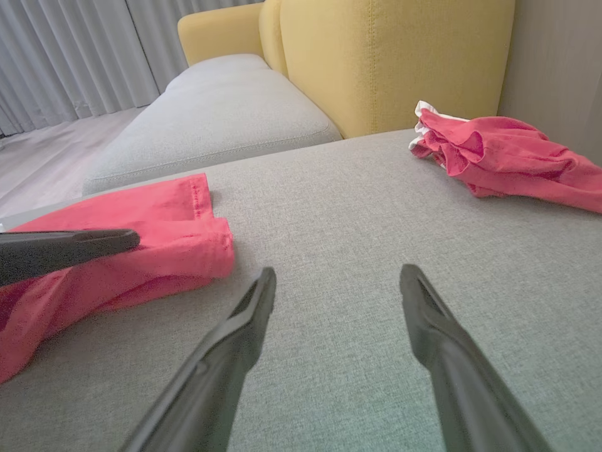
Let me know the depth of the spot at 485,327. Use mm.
171 millimeters
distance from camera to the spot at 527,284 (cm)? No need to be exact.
19 centimeters
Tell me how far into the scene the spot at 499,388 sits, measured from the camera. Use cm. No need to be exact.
6 centimeters
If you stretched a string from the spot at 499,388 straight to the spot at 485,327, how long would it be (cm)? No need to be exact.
14 centimeters
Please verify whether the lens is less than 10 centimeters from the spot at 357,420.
no
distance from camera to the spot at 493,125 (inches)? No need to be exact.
13 inches
